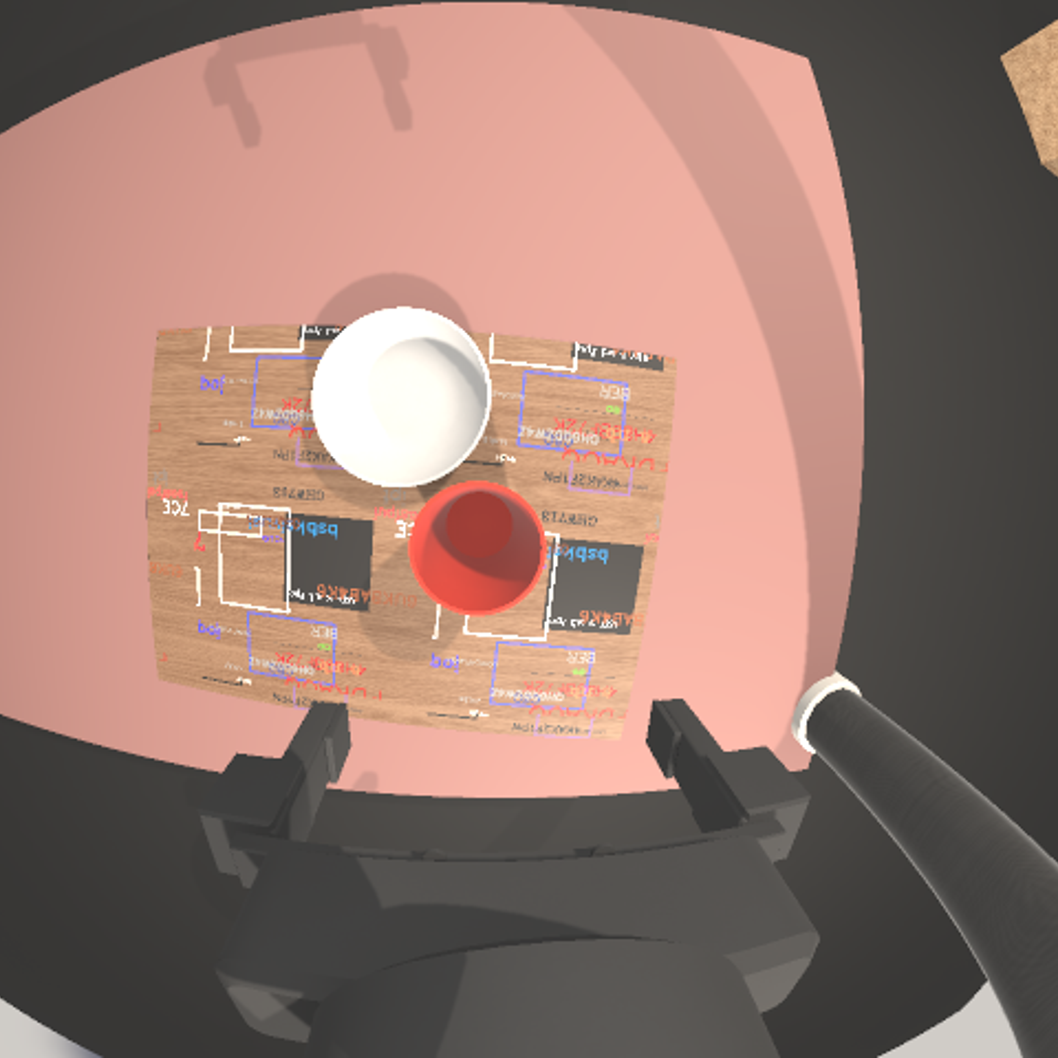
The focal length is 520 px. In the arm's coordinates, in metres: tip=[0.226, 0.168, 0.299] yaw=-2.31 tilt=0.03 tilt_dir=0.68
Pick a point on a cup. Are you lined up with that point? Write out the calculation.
Cup: at (477, 547)
Going straight down, the gripper lands at: (491, 548)
Gap right in the picture: about -0.012 m
Gap up in the picture: about 0.000 m
Picture right, in the arm's axes = (cos(yaw), sin(yaw)) = (cos(-2.31), sin(-2.31)) = (-0.674, -0.739)
Picture up, in the arm's axes = (-sin(yaw), cos(yaw)) = (0.739, -0.674)
Move = gap right * picture right + gap up * picture up = -0.012 * (-0.674, -0.739) + 0.000 * (0.739, -0.674) = (0.008, 0.009) m
Target = tip + move = (0.226, 0.168) + (0.008, 0.009) = (0.234, 0.177) m
Length of the move = sqrt(0.008^2 + 0.009^2) = 0.012 m
Lined up (within 0.02 m)? 0.012 < 0.02, so yes
